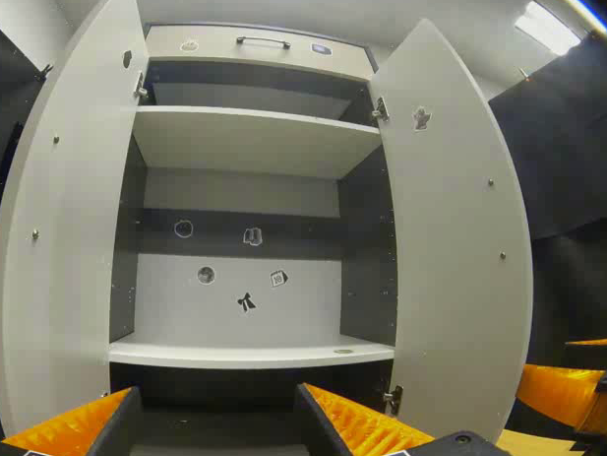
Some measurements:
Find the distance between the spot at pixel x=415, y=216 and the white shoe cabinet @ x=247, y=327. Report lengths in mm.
444
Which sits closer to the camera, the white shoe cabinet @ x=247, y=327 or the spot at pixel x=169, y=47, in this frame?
spot at pixel x=169, y=47
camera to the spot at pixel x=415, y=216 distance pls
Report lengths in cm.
46.8
